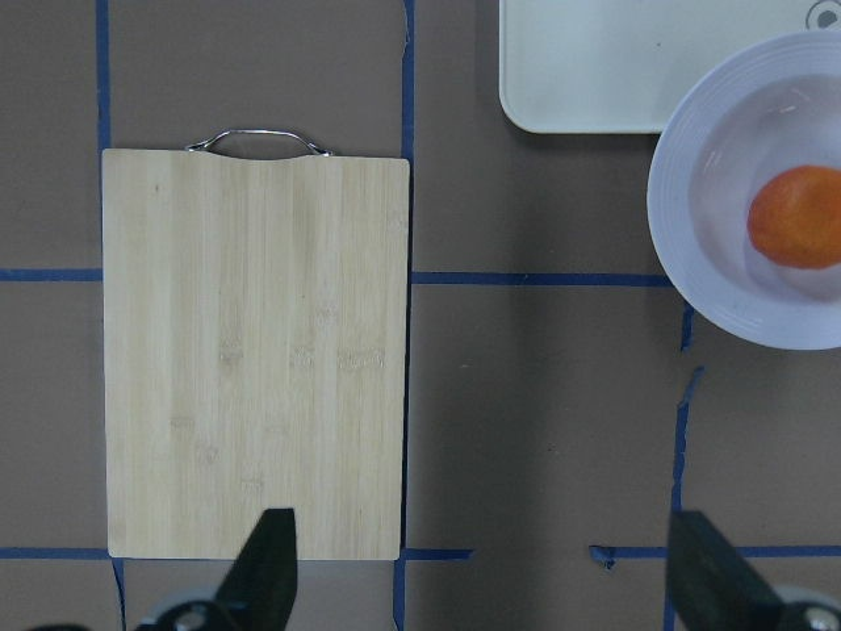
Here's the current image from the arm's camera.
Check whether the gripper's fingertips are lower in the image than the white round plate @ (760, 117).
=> yes
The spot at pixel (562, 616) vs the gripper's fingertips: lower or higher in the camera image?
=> lower
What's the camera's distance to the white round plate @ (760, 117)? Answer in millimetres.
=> 435
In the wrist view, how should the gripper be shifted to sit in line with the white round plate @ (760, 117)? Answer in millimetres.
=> right: 226 / up: 169
